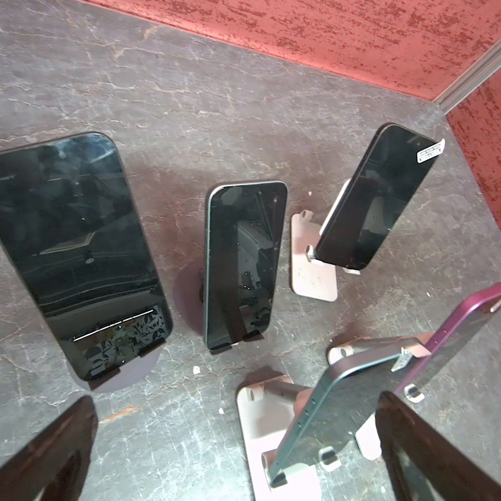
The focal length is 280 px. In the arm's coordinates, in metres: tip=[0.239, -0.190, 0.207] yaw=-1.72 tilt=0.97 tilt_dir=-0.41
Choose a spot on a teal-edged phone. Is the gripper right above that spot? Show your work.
Teal-edged phone: at (328, 411)
Going straight down, the gripper lands at: (162, 398)
Offset right in the image ≈ 0.080 m
Offset up in the image ≈ -0.005 m
Image right, in the arm's axes = (cos(yaw), sin(yaw)) = (cos(-1.72), sin(-1.72)) = (-0.149, -0.989)
Image up, in the arm's axes = (-sin(yaw), cos(yaw)) = (0.989, -0.149)
Move = offset right × image right + offset up × image up = 0.080 × (-0.149, -0.989) + (-0.005) × (0.989, -0.149) = (-0.017, -0.078) m
New position = tip + move = (0.239, -0.190) + (-0.017, -0.078) = (0.222, -0.268) m
Distance to move = √((-0.017)² + (-0.078)²) = 0.080 m
Lined up (within 0.02 m)? 0.080 ≥ 0.02, so no
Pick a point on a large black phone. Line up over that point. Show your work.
Large black phone: at (68, 256)
Going straight down, the gripper lands at: (162, 398)
Offset right in the image ≈ -0.078 m
Offset up in the image ≈ 0.072 m
Image right, in the arm's axes = (cos(yaw), sin(yaw)) = (cos(-1.72), sin(-1.72)) = (-0.149, -0.989)
Image up, in the arm's axes = (-sin(yaw), cos(yaw)) = (0.989, -0.149)
Move = offset right × image right + offset up × image up = -0.078 × (-0.149, -0.989) + 0.072 × (0.989, -0.149) = (0.083, 0.066) m
New position = tip + move = (0.239, -0.190) + (0.083, 0.066) = (0.322, -0.124) m
Distance to move = √(0.083² + 0.066²) = 0.106 m
Lined up before moving (within 0.02 m)? 0.106 ≥ 0.02, so no
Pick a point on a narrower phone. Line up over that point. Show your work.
Narrower phone: at (244, 265)
Going straight down, the gripper lands at: (162, 398)
Offset right in the image ≈ 0.045 m
Offset up in the image ≈ 0.095 m
Image right, in the arm's axes = (cos(yaw), sin(yaw)) = (cos(-1.72), sin(-1.72)) = (-0.149, -0.989)
Image up, in the arm's axes = (-sin(yaw), cos(yaw)) = (0.989, -0.149)
Move = offset right × image right + offset up × image up = 0.045 × (-0.149, -0.989) + 0.095 × (0.989, -0.149) = (0.087, -0.059) m
New position = tip + move = (0.239, -0.190) + (0.087, -0.059) = (0.326, -0.249) m
Distance to move = √(0.087² + (-0.059)²) = 0.105 m
Lined up before moving (within 0.02 m)? 0.105 ≥ 0.02, so no
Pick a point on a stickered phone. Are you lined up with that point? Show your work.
Stickered phone: at (375, 194)
Going straight down, the gripper lands at: (162, 398)
Offset right in the image ≈ 0.180 m
Offset up in the image ≈ 0.176 m
Image right, in the arm's axes = (cos(yaw), sin(yaw)) = (cos(-1.72), sin(-1.72)) = (-0.149, -0.989)
Image up, in the arm's axes = (-sin(yaw), cos(yaw)) = (0.989, -0.149)
Move = offset right × image right + offset up × image up = 0.180 × (-0.149, -0.989) + 0.176 × (0.989, -0.149) = (0.147, -0.204) m
New position = tip + move = (0.239, -0.190) + (0.147, -0.204) = (0.386, -0.394) m
Distance to move = √(0.147² + (-0.204)²) = 0.251 m
Lined up (within 0.02 m)? 0.251 ≥ 0.02, so no
